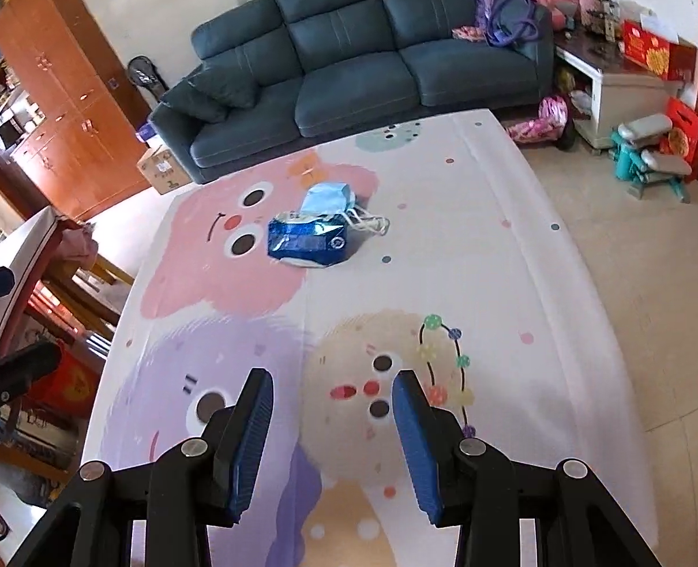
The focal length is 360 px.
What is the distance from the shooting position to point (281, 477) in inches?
11.32

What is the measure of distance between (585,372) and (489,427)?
0.344 feet

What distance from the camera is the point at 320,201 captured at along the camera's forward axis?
0.472 m

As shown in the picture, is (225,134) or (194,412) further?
(225,134)

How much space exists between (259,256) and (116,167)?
285.9cm

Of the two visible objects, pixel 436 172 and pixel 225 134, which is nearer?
pixel 436 172

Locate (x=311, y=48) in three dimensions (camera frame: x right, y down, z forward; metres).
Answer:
(-0.219, -1.491, 1.887)

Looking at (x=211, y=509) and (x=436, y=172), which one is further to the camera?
(x=436, y=172)

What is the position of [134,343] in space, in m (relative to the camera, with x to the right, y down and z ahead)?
(-0.318, 0.088, 0.452)

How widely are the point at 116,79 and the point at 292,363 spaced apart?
2889 mm

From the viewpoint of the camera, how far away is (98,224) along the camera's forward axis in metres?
2.579

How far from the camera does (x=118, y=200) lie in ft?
8.834

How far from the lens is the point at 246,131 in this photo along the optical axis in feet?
5.379

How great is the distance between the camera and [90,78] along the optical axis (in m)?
1.766

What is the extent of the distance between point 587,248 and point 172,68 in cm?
293.5

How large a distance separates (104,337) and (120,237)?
107.4 centimetres

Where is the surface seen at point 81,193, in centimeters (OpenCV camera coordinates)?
(-251.9, -88.2, 258.1)

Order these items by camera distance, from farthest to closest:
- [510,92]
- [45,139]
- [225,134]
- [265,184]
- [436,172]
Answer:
[45,139] > [225,134] > [510,92] > [265,184] > [436,172]

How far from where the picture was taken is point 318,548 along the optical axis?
239 millimetres

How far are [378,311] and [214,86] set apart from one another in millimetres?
1857

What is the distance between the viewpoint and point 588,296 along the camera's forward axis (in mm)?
303

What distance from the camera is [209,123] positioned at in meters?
1.777

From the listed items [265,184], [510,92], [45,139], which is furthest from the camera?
[45,139]
